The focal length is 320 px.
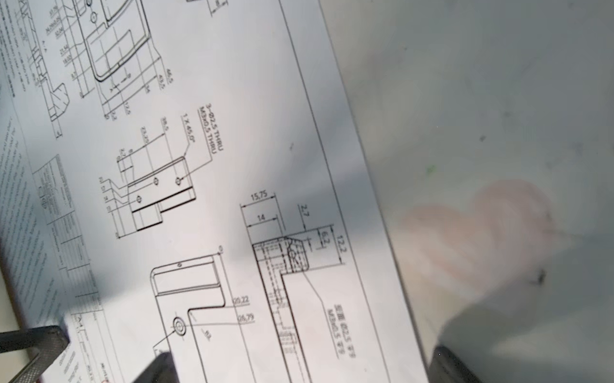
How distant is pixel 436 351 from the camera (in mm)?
93

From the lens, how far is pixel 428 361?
0.097 metres

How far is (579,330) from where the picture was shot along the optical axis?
7.9cm

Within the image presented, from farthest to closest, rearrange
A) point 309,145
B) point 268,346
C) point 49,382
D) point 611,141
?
point 49,382 > point 268,346 > point 309,145 > point 611,141

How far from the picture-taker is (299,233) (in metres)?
0.111

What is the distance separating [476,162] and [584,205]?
0.023 metres

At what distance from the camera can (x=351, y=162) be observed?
0.098m

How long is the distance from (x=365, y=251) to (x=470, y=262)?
0.093ft

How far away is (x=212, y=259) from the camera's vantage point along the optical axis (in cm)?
13.2

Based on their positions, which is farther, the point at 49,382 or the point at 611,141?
the point at 49,382

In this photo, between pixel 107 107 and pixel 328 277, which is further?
pixel 107 107

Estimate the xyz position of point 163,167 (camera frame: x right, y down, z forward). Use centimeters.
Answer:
(-6.2, -1.0, 13.8)

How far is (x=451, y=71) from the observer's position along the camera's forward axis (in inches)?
3.25

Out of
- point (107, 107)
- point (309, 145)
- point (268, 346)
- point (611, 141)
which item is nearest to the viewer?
point (611, 141)

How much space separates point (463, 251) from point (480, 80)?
0.041 meters

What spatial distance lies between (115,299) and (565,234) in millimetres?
191

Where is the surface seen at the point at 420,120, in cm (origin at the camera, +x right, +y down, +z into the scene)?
(3.0, -1.8, 8.8)

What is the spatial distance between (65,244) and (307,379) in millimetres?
160

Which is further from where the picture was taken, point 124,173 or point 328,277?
point 124,173

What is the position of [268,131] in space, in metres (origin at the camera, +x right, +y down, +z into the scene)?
(-0.013, -0.019, 0.110)

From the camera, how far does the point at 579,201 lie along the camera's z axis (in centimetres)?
7.5

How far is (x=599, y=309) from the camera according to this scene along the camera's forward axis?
0.076 metres
